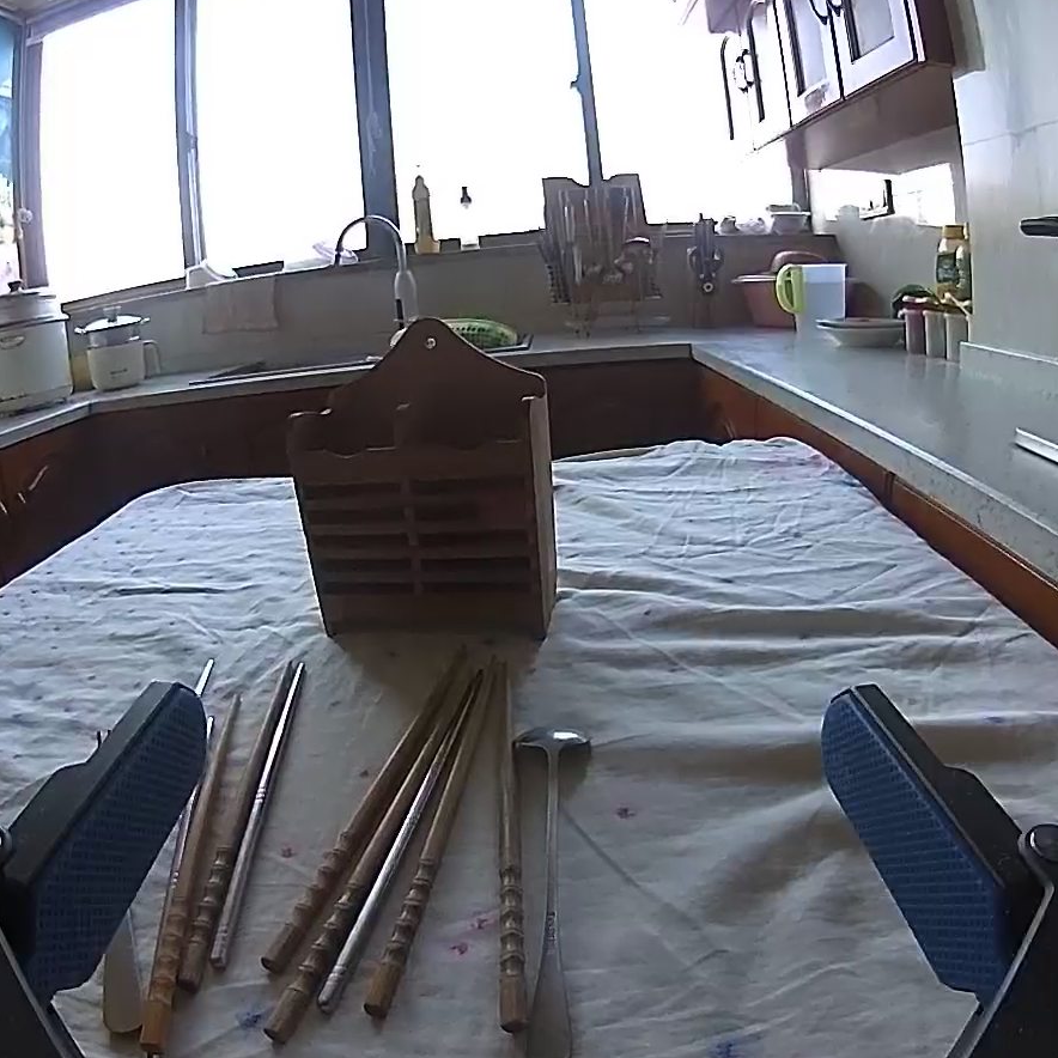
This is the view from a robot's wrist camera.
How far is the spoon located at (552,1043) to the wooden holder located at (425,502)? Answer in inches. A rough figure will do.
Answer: 12 inches
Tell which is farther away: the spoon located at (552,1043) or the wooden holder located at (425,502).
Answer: The wooden holder
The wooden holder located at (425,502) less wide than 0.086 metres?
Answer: No
